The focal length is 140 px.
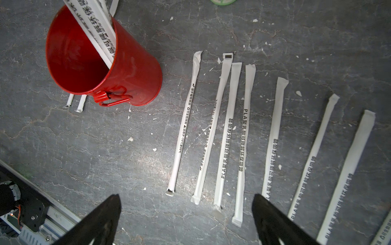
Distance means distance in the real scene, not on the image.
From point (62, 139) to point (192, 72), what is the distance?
0.31m

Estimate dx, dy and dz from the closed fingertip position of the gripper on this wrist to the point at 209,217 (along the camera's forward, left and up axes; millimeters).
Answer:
(135, -36, -98)

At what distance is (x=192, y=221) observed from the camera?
237 millimetres

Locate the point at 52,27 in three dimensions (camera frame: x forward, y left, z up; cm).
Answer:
(15.3, 15.2, 9.9)

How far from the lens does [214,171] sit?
22.8 cm

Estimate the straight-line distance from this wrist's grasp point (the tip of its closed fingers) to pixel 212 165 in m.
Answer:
0.14

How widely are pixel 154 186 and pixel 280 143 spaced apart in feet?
0.73

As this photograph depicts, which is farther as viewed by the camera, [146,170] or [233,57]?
[146,170]

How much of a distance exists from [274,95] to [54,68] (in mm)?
290

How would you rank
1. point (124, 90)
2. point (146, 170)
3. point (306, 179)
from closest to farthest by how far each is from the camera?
1. point (124, 90)
2. point (306, 179)
3. point (146, 170)

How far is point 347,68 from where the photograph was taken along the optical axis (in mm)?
189

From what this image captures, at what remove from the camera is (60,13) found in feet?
0.49

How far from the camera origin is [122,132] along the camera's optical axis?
0.26m

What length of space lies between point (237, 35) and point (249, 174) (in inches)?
8.16

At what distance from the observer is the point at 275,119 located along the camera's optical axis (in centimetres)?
20.6

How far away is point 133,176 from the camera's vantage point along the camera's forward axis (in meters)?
0.26

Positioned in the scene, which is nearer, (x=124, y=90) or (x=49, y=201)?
(x=124, y=90)

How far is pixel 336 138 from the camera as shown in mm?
192

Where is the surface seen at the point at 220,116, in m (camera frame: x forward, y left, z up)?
(0.223, -0.052, 0.010)

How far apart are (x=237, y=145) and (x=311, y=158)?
101 mm

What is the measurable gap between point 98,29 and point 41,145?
12.69 inches

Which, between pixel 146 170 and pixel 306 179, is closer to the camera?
pixel 306 179

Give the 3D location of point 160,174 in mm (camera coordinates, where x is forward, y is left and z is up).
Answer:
(248, 50, -87)

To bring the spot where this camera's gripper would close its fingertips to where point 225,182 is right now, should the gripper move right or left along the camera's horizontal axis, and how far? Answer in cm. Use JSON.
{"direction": "right", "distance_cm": 6.1}

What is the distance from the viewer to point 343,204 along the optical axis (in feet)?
0.63

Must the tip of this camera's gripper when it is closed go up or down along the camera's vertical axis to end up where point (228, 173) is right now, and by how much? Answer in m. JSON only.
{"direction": "down", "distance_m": 0.027}

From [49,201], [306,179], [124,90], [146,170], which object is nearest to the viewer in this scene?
[124,90]
